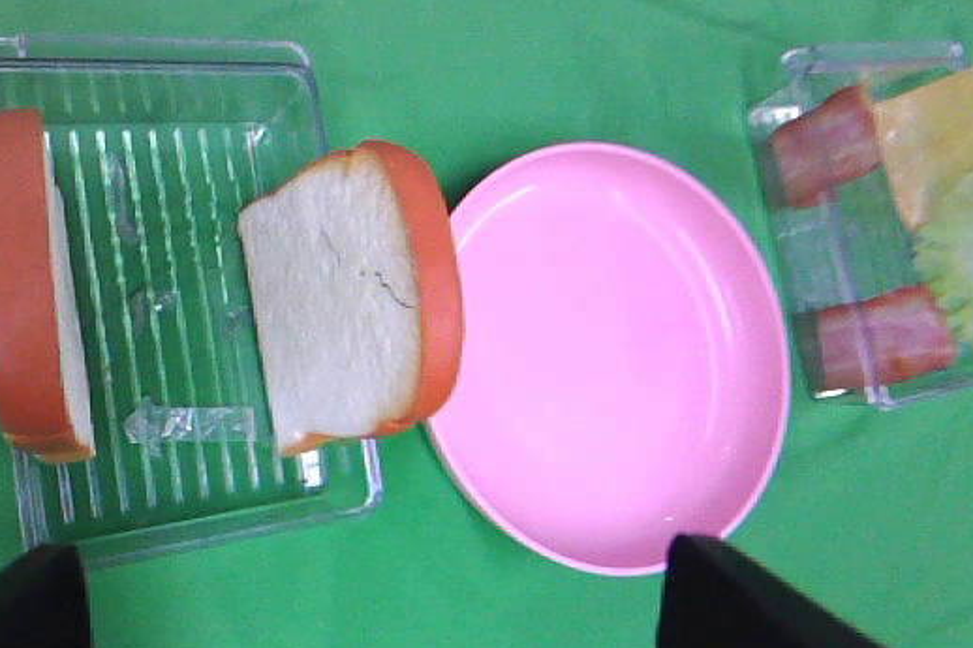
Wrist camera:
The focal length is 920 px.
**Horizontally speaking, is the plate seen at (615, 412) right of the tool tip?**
Yes.

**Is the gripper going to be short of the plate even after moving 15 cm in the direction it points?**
Yes.

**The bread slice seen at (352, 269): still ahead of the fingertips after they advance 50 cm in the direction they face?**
No.

